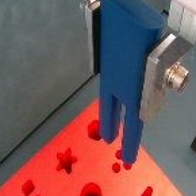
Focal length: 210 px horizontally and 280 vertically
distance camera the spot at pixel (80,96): 49.2 cm
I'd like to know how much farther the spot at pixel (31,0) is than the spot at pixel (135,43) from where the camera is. 32.0 cm
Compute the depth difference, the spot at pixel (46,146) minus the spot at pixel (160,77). 26.6 cm
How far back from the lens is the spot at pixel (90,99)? 48.8 cm
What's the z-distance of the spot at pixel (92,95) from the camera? 49.4 cm
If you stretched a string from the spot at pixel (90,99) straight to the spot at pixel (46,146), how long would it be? 14.5 cm
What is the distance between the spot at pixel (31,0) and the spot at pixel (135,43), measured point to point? 37.4 cm
